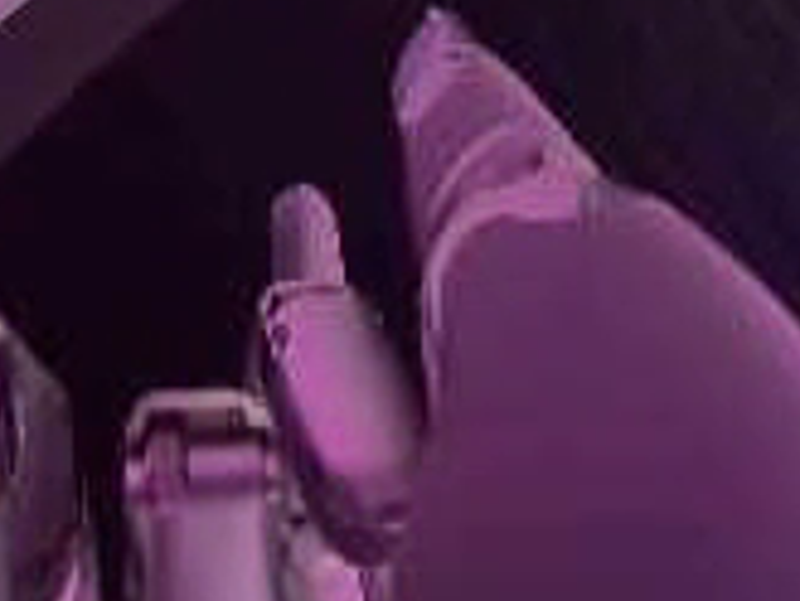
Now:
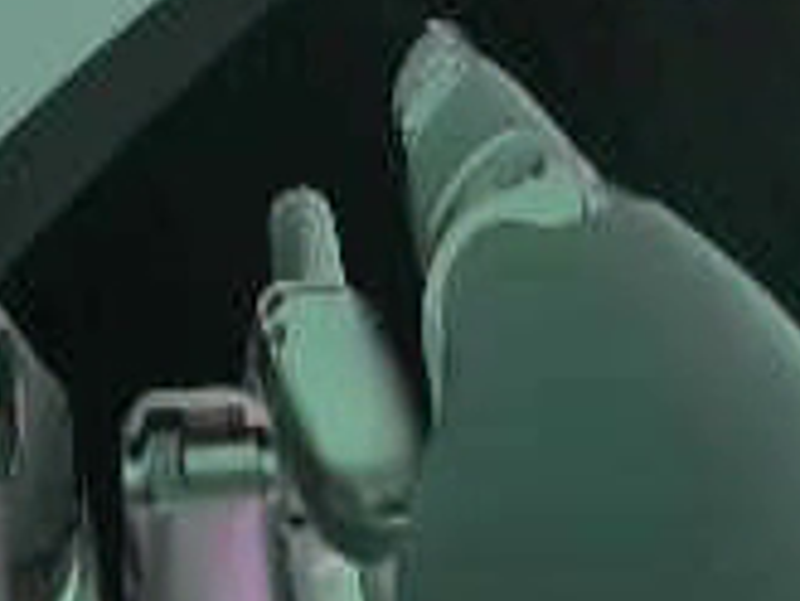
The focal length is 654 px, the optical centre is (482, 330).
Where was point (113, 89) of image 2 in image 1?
[56, 38]
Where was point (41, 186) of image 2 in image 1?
out of view
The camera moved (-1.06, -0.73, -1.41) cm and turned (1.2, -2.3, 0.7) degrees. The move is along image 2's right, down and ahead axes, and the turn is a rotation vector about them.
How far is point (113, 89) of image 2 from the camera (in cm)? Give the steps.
Same point in image 1: (56, 38)
Lens distortion: too large to triangulate
Depth ≈ 27.0 cm
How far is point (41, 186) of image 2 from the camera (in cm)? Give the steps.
Same point in image 1: out of view, so can't triangulate
Depth ≈ 25.6 cm
